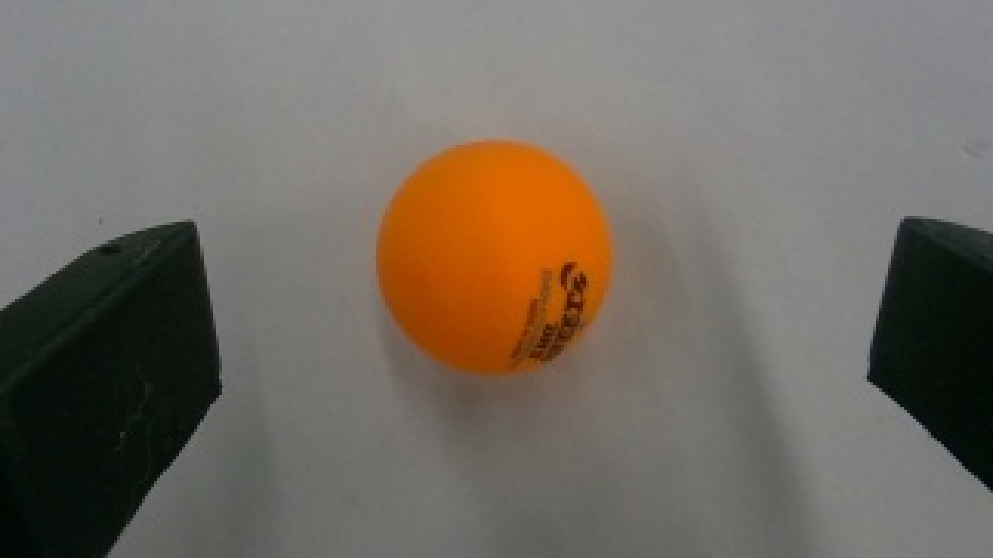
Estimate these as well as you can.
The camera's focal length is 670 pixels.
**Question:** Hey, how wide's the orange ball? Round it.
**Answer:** I'd put it at 4 cm.

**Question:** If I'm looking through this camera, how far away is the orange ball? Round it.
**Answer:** Roughly 10 cm from the viewpoint.

